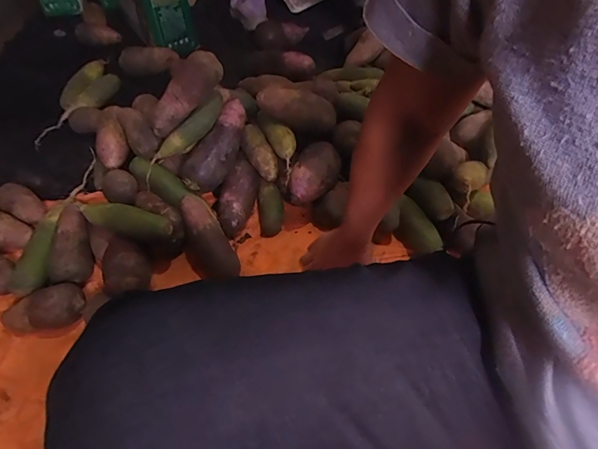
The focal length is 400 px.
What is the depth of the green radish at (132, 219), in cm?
72.2
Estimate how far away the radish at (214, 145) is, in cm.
79.5
